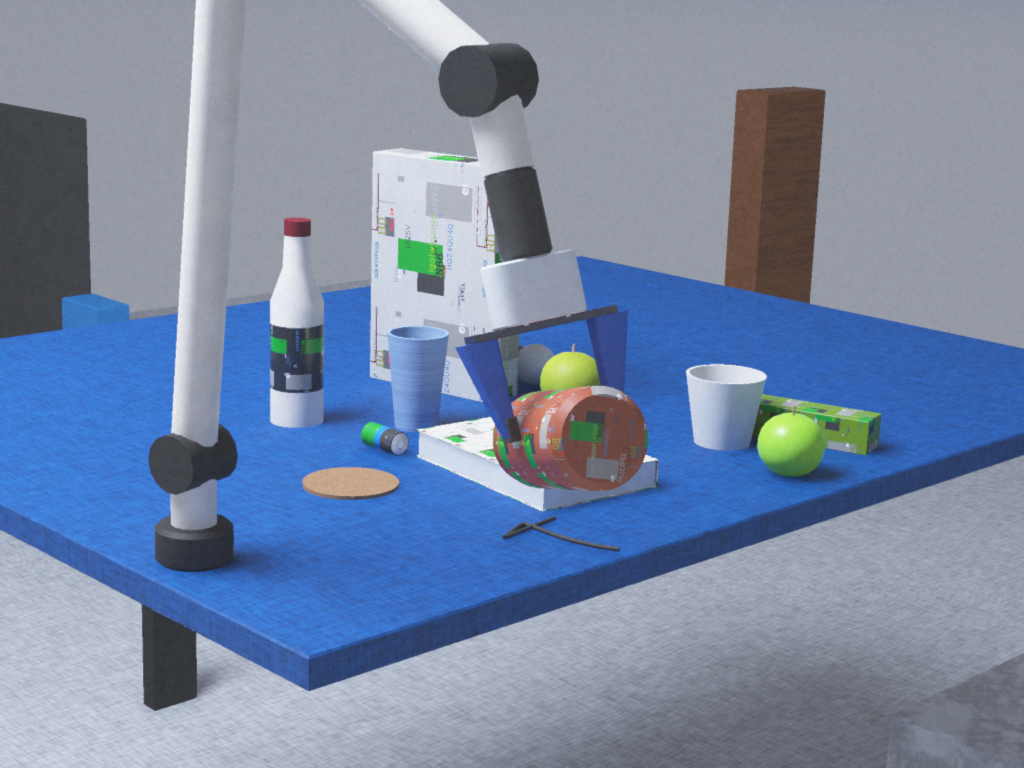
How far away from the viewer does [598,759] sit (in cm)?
325.4

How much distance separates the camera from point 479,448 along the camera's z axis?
1.838 metres

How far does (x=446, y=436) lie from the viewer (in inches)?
73.92

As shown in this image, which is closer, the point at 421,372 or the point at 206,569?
the point at 206,569

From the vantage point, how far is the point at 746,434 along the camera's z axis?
1.970m

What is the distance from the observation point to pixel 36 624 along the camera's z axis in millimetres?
3786

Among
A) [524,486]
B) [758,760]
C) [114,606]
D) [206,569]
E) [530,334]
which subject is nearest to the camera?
[206,569]

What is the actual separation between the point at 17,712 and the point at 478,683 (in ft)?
2.923

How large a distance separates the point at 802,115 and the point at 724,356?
2.686 meters

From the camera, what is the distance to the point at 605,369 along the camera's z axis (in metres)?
1.340

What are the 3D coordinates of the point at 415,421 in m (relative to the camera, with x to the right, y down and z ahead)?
(-0.108, 0.042, 1.994)

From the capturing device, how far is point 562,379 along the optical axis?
2.067 meters

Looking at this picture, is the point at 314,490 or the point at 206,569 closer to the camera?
the point at 206,569

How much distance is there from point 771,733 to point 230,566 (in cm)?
202.9

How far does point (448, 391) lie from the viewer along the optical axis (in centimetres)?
216.1

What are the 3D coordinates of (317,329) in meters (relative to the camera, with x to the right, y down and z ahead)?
(-0.217, -0.061, 1.986)

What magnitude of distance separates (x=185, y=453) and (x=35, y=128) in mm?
3644

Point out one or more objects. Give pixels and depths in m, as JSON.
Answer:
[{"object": "bulb", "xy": [532, 362], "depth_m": 2.193}, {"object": "jar", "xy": [575, 439], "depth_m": 1.260}]
